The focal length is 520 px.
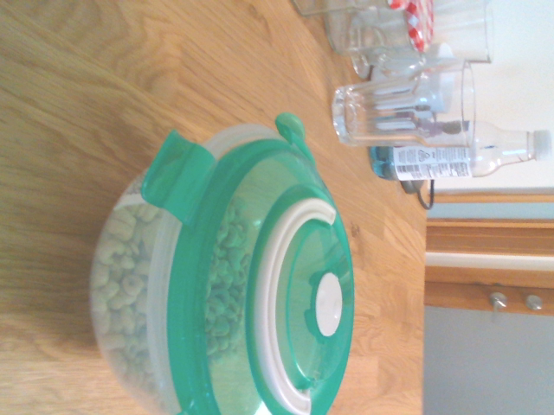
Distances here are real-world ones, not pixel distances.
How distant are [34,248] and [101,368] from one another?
0.078 metres

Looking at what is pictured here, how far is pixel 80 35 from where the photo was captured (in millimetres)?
272

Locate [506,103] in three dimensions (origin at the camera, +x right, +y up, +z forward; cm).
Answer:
(32.6, 14.3, 75.8)

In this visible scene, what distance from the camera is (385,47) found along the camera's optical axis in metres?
0.549

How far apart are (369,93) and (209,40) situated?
0.691 feet

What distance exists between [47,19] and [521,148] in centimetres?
50.8

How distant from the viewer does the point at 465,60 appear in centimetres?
50.2

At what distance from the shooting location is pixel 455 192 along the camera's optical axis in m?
1.101

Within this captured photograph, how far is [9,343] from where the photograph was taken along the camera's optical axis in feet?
0.780

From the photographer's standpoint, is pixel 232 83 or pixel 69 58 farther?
pixel 232 83

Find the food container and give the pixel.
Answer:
[131, 286]

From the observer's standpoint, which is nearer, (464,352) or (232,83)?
(232,83)

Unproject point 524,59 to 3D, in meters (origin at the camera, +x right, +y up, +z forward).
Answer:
(0.322, 0.189, 0.695)

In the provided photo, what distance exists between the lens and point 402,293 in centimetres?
79.2

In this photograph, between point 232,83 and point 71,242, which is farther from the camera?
point 232,83

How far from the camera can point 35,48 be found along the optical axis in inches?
9.83

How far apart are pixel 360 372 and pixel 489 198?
0.601m

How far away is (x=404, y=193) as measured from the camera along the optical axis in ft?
2.672
